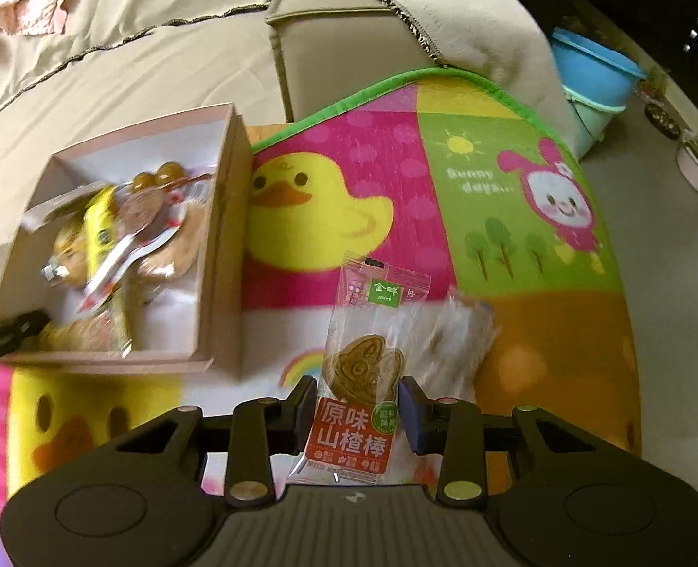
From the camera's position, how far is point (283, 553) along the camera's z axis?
40mm

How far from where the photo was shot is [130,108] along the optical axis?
473mm

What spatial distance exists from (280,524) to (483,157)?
0.33 m

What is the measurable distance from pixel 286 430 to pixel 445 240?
0.678 ft

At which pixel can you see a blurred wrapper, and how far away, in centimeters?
(457, 335), 22.6 centimeters

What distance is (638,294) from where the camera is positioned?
839 mm

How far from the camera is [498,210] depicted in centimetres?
27.2

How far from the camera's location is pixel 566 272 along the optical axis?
0.807ft

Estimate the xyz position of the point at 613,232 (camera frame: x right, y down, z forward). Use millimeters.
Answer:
(840, -172, 926)

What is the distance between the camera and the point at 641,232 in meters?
0.93

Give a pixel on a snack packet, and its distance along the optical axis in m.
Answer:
(365, 374), 0.134 m

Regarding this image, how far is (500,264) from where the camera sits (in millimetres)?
250

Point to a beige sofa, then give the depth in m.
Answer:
(132, 68), 0.536 m

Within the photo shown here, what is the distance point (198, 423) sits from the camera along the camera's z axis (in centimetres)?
8.0

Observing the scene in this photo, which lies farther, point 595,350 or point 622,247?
point 622,247

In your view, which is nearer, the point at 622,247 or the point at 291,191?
the point at 291,191

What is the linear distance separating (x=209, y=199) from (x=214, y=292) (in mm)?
56

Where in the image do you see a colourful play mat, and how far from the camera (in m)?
[448, 189], 0.284 m

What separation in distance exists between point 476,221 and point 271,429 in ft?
0.76

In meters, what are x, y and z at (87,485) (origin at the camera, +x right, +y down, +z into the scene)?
(-0.049, 0.037, 0.046)

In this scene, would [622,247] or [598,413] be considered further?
[622,247]
